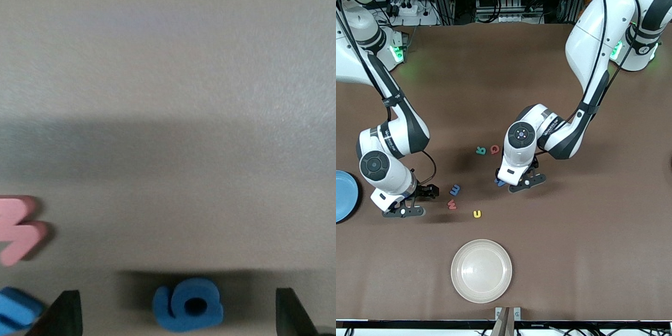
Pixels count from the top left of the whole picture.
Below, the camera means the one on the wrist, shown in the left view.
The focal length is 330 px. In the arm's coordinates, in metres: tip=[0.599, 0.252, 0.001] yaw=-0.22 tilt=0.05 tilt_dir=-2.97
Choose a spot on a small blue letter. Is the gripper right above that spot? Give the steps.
Small blue letter: at (187, 302)
Going straight down, the gripper lands at: (179, 293)
Gap right in the picture ≈ 0.004 m
Gap up in the picture ≈ -0.006 m
Picture right, in the arm's axes = (cos(yaw), sin(yaw)) = (cos(-0.22), sin(-0.22)) = (0.976, -0.218)
Picture up, in the arm's axes = (-sin(yaw), cos(yaw)) = (0.218, 0.976)
Move = gap right * picture right + gap up * picture up = 0.004 * (0.976, -0.218) + (-0.006) * (0.218, 0.976) = (0.003, -0.007) m
New position = tip + move = (0.599, 0.252) + (0.003, -0.007) = (0.602, 0.245) m
Distance to move = sqrt(0.003^2 + (-0.007)^2) = 0.008 m
Lined up (within 0.02 m)? 0.008 < 0.02, so yes
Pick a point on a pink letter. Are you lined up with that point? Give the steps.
Pink letter: at (9, 228)
Going straight down, the gripper lands at: (179, 293)
Gap right in the picture ≈ -0.082 m
Gap up in the picture ≈ 0.035 m
Picture right, in the arm's axes = (cos(yaw), sin(yaw)) = (cos(-0.22), sin(-0.22)) = (0.976, -0.218)
Picture up, in the arm's axes = (-sin(yaw), cos(yaw)) = (0.218, 0.976)
Move = gap right * picture right + gap up * picture up = -0.082 * (0.976, -0.218) + 0.035 * (0.218, 0.976) = (-0.072, 0.052) m
New position = tip + move = (0.599, 0.252) + (-0.072, 0.052) = (0.527, 0.304) m
Distance to move = sqrt((-0.072)^2 + 0.052^2) = 0.089 m
Lined up (within 0.02 m)? 0.089 >= 0.02, so no
